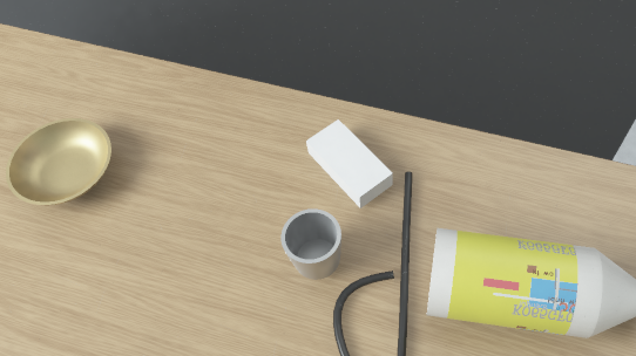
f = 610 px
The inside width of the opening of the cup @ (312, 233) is 0.04 meters.
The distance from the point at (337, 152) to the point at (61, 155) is 0.26 meters.
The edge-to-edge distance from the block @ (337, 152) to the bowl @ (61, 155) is 0.17 meters.
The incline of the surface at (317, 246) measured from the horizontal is 0°.
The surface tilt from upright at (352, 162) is 90°.
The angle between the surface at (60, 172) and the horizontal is 0°.
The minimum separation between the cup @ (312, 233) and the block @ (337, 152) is 0.04 meters.
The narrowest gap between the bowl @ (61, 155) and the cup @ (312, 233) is 0.18 meters.
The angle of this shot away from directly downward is 32°.
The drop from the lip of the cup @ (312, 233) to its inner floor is 0.04 meters.
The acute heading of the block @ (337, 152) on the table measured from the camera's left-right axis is 53°.
